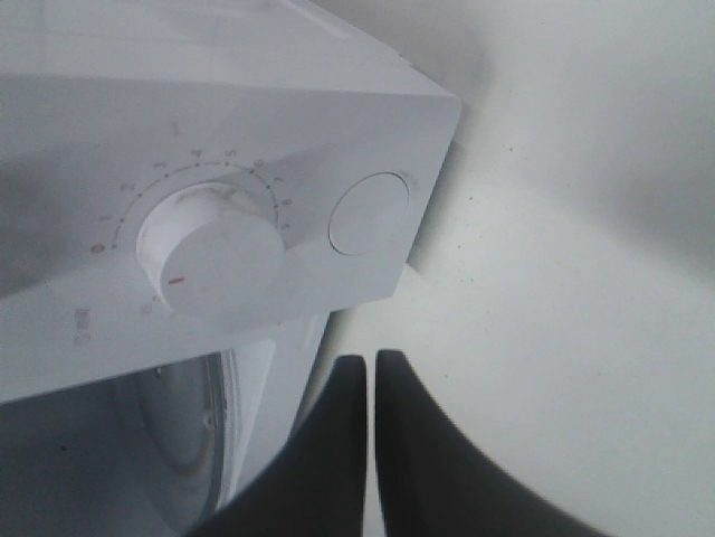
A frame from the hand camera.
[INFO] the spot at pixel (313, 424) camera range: 8 centimeters.
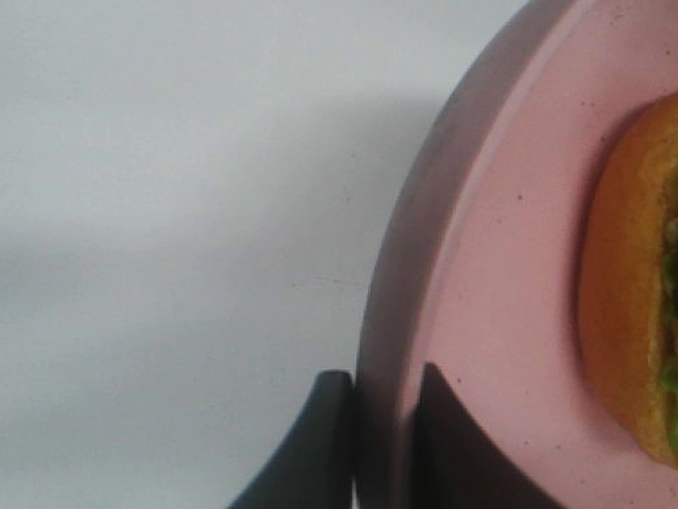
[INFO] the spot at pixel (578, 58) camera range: 14 centimeters.
